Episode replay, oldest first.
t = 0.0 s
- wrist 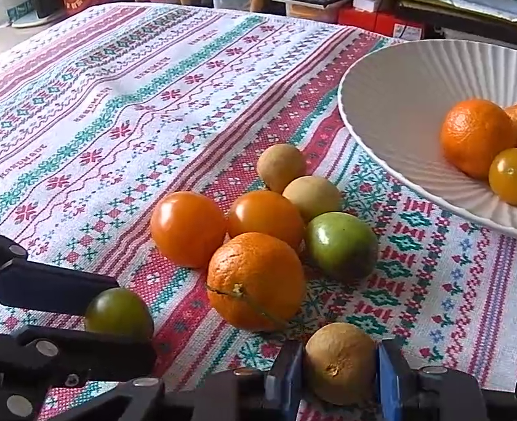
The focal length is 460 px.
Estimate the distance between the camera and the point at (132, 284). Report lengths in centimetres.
About 20.3 centimetres.
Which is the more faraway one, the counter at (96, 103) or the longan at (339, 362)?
The counter.
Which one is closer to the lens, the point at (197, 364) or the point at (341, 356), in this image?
The point at (341, 356).
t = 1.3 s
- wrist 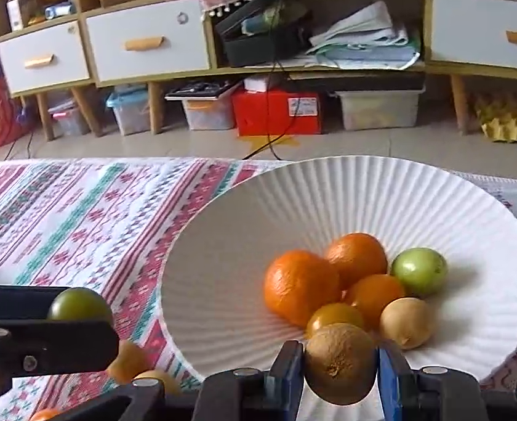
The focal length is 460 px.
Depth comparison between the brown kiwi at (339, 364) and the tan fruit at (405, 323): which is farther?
The tan fruit.
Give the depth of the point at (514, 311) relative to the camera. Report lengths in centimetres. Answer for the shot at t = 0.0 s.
About 17.3 centimetres.
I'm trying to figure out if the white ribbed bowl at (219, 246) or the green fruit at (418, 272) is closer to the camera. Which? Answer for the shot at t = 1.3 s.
The green fruit.
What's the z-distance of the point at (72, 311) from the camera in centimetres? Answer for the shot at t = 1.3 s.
About 15.6 centimetres.
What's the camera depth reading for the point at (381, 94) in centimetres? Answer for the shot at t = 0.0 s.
About 25.8 centimetres.
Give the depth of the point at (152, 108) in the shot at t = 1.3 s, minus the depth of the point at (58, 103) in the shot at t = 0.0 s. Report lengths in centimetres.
97.3 centimetres.
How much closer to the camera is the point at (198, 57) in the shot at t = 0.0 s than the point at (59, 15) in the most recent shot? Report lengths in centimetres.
83.9 centimetres.
